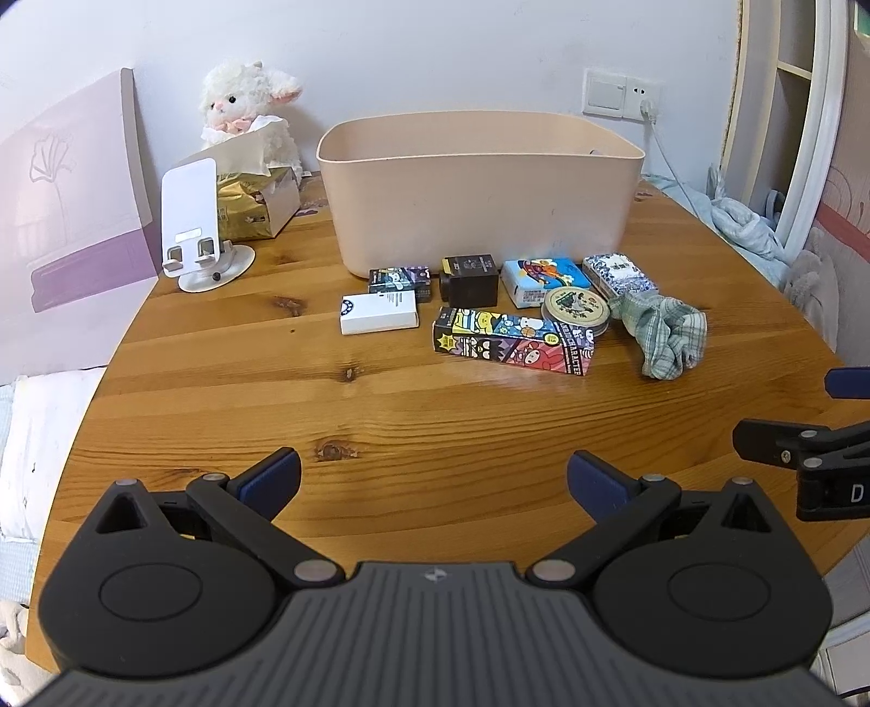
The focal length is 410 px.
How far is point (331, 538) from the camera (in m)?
0.194
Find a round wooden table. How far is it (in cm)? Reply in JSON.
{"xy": [435, 414], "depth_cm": 25.3}
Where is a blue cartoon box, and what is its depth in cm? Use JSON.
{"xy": [544, 280], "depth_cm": 31.8}
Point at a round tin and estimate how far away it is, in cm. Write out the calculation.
Position in the image: (577, 308)
Opposite edges: (544, 296), (609, 317)
Size in pixels = sqrt((609 - 544)^2 + (317 - 296)^2) = 68 px
Real size: about 5.2 cm
Distance from the camera = focal length * real size / size in pixels = 410 * 5.2 / 68 = 31.4 cm
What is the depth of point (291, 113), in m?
0.550
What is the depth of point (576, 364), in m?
0.269
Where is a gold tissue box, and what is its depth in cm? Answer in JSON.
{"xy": [256, 204], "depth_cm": 41.1}
